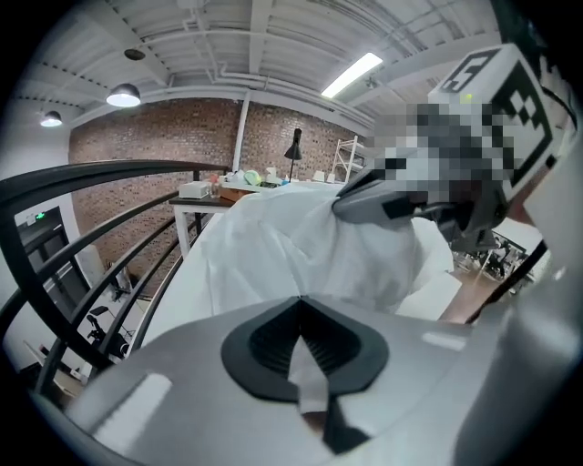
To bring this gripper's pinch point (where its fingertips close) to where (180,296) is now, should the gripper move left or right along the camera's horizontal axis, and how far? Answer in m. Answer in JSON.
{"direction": "left", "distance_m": 0.190}

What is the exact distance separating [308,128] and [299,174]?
1.033 meters

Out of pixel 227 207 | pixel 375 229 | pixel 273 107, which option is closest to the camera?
pixel 375 229

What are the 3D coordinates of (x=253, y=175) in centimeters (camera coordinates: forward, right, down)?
(77.1, -24.9, -32.5)

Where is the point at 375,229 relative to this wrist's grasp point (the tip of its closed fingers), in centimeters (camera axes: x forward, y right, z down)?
(0.8, 6.6, -5.3)

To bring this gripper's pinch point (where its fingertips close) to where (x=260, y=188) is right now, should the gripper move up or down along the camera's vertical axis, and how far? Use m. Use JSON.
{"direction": "up", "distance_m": 0.288}

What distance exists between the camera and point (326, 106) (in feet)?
7.939

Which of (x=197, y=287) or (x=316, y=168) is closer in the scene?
(x=197, y=287)

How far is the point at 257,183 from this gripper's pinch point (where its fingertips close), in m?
0.798

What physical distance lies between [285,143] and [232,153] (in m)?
1.097

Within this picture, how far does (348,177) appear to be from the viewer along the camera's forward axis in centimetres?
259.4

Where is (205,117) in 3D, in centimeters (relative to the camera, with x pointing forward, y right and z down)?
(197.2, -176.5, -219.6)

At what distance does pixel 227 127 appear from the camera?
2.187 meters

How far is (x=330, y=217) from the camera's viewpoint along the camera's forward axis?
0.137 meters

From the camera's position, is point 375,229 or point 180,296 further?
point 180,296

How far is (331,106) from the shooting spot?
2.200 meters

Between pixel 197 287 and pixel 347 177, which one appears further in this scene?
pixel 347 177

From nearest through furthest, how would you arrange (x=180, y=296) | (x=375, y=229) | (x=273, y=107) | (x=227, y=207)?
(x=375, y=229), (x=180, y=296), (x=227, y=207), (x=273, y=107)

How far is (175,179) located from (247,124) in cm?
186.3

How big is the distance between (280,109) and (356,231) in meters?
3.303

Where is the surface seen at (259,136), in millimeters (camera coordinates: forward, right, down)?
(2413, -729, -1881)

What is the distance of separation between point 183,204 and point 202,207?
4.69 inches

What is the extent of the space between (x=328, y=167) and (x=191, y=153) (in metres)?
2.970

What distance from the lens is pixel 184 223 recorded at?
0.729 metres

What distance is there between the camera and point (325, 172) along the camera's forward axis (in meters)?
3.073

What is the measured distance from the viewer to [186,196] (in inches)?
27.28

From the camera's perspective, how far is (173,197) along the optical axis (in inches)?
29.65
